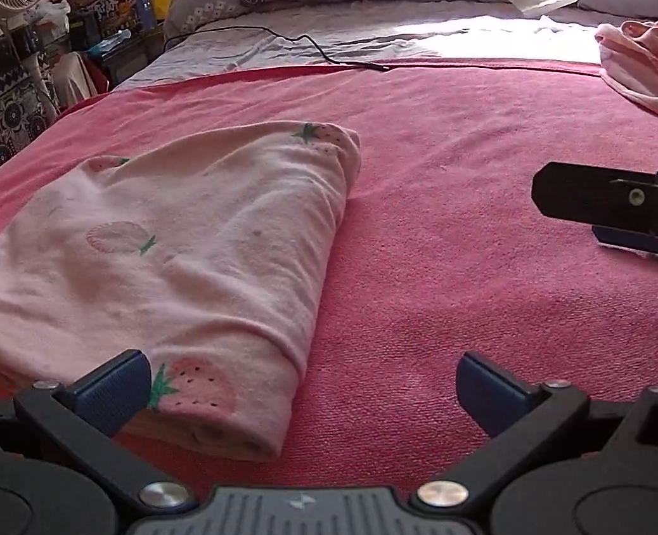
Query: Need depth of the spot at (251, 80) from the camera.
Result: Roughly 546 mm.
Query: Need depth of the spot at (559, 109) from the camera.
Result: Roughly 384 mm.
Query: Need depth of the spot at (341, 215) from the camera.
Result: Roughly 253 mm.
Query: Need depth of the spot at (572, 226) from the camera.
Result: Roughly 238 mm.
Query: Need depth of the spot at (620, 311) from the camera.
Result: Roughly 178 mm.
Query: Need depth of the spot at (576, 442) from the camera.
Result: Roughly 83 mm.
